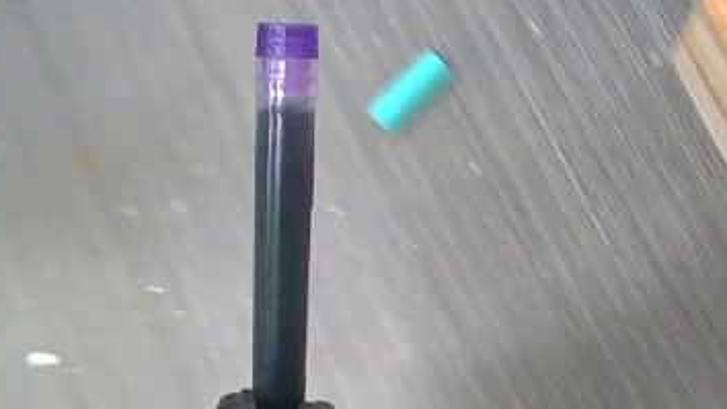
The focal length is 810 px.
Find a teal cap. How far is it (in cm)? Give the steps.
Location: (405, 99)
Endpoints: (378, 124), (442, 60)
Size in pixels = √((442 - 378)² + (124 - 60)²) = 91 px
Actual size ≈ 3.1 cm
Distance from the camera = focal length · actual size / size in pixels = 810 · 3.1 / 91 = 27.6 cm
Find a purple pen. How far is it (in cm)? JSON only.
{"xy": [286, 48], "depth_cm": 11.6}
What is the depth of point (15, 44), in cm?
34.5
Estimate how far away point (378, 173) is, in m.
0.300
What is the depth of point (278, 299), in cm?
12.9
